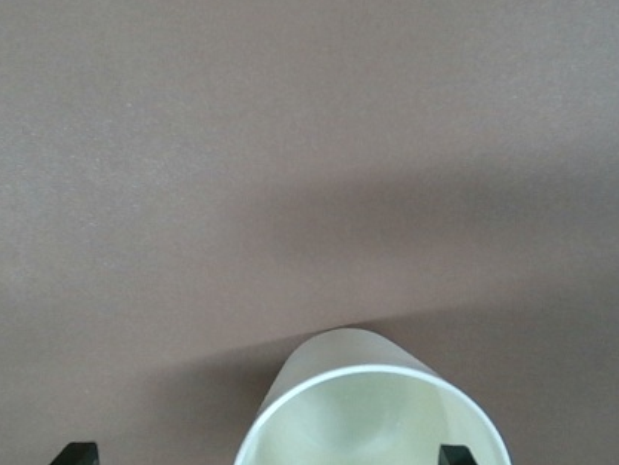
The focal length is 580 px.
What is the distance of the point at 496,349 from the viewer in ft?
0.765

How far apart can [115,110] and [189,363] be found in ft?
0.337

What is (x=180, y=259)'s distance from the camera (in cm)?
22.6

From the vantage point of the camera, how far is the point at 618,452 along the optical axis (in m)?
0.238

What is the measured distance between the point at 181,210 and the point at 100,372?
0.242 feet

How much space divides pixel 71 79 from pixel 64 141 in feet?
0.078

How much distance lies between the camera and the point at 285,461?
0.694 feet

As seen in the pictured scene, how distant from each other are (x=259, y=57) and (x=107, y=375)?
13.9 centimetres

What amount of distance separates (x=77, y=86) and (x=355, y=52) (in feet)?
0.350

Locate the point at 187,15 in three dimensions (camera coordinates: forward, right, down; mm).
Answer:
(220, -46, -82)

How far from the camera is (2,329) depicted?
22.6 cm

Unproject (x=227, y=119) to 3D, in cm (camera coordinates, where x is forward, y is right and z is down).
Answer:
(22.3, -3.1, -4.3)

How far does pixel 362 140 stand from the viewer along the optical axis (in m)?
0.225

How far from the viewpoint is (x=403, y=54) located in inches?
8.80

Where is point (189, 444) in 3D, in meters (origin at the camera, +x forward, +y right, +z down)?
(0.232, -0.049, 0.087)

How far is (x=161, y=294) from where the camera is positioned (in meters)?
0.227

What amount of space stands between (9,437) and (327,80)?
19.2cm

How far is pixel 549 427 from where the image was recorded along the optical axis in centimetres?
23.6
